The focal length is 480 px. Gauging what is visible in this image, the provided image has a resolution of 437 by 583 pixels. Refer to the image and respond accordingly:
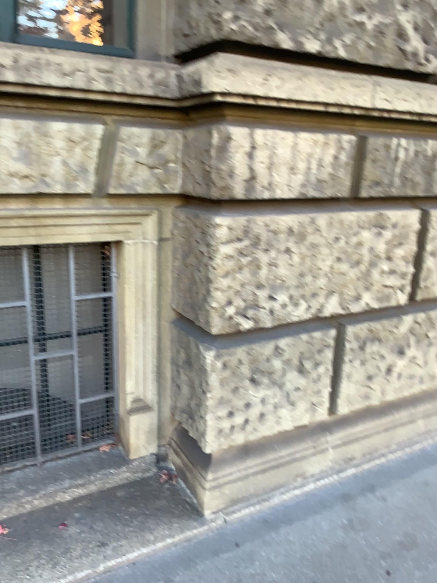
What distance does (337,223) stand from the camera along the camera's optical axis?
1.97m

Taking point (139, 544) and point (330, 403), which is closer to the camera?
point (139, 544)

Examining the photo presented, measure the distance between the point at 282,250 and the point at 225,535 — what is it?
3.89 feet

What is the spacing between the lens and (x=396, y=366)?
94.4 inches

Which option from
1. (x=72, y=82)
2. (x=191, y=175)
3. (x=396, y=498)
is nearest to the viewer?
(x=72, y=82)

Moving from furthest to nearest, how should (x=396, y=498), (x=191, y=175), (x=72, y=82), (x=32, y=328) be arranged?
(x=396, y=498) → (x=32, y=328) → (x=191, y=175) → (x=72, y=82)

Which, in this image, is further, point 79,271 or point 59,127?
point 79,271

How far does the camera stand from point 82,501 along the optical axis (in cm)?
204

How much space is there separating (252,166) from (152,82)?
467mm

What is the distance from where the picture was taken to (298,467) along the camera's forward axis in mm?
2217

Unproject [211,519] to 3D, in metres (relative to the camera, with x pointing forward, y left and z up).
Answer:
(2.02, 0.02, -0.99)

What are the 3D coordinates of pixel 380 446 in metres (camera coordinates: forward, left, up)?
(2.47, -0.84, -0.83)

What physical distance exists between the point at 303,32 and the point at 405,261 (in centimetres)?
109

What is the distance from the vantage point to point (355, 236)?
203 centimetres

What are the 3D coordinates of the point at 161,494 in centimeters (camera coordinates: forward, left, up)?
(211, 25, -92)

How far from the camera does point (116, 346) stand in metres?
2.14

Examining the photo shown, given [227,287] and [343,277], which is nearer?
[227,287]

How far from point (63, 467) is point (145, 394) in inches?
18.6

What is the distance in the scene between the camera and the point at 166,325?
7.03ft

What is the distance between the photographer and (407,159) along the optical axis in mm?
2094

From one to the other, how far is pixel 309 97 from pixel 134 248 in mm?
885

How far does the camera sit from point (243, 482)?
6.84ft

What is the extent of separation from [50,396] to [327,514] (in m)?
1.33
